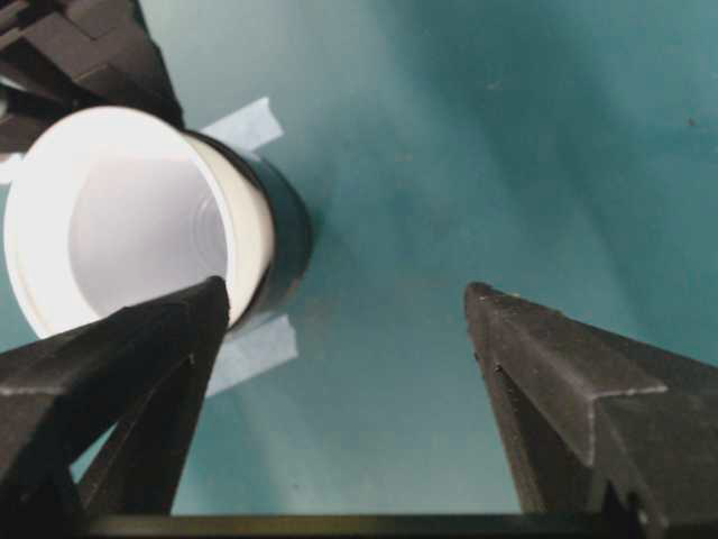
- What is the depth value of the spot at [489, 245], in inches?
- Around 11.9 in
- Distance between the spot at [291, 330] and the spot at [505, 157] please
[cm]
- Around 11.6 cm
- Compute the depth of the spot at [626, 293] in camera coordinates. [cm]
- Around 29.6 cm
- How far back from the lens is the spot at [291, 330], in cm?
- Around 31.4 cm
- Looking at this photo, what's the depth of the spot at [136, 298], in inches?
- Around 10.4 in
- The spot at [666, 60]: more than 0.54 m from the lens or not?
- No
